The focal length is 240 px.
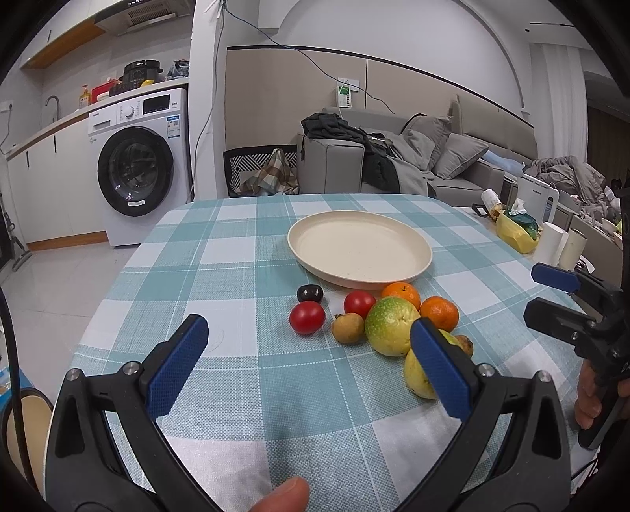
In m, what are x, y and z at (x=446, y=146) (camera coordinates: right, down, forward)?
(0.903, -0.657, 1.299)

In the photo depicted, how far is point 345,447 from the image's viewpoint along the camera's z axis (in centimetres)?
11.7

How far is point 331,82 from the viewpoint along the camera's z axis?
1.427m

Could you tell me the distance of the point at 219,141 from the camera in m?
1.259

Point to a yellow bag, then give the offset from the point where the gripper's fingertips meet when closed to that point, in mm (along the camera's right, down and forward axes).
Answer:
(513, 232), offset (604, -76, 390)

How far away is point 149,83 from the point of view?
86.4 centimetres

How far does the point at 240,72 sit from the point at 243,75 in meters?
0.032

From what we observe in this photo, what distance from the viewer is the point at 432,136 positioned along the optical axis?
1.245 metres

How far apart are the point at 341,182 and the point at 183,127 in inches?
31.97

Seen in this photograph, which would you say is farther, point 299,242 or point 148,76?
point 148,76

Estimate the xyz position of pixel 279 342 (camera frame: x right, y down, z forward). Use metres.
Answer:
(-0.025, 0.084, 0.199)

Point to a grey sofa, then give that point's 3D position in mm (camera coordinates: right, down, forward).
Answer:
[459,192], at (897, -320, 1208)

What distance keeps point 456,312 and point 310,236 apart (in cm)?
23.2

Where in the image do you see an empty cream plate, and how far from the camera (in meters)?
(303,260), 0.264 meters

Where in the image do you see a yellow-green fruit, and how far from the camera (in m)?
(417, 379), 0.134 m

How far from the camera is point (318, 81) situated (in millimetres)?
1413

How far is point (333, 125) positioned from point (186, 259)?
99.3cm

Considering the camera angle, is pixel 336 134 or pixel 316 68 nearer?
pixel 336 134

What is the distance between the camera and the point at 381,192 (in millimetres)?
1104

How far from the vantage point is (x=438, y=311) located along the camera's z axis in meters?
0.189
